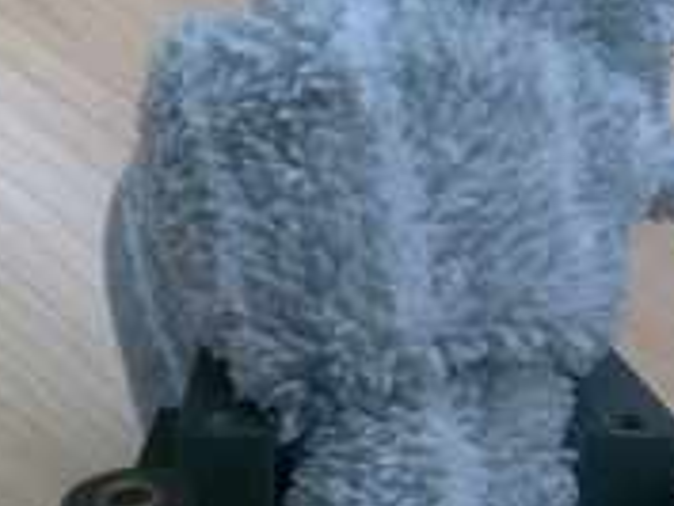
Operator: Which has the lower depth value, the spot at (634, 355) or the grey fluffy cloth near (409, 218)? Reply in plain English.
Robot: The grey fluffy cloth near (409, 218) is closer to the camera.
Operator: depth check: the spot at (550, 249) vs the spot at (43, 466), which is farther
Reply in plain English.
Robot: The spot at (43, 466) is the farther one.
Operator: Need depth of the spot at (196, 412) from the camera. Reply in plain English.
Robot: Estimated at 0.079 m.
